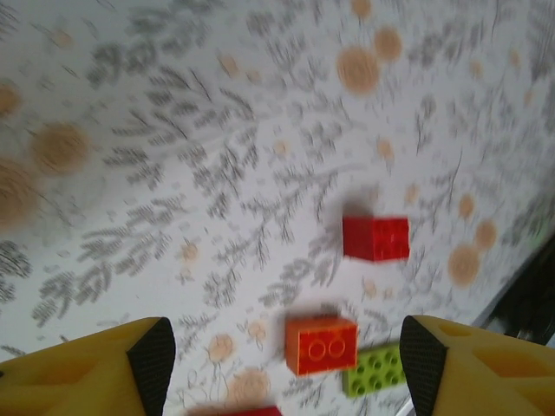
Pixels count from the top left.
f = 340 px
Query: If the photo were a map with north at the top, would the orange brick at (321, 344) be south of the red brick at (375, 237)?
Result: Yes.
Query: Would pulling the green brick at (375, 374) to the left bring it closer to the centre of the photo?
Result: Yes.
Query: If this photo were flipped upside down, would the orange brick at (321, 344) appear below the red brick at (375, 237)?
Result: No.
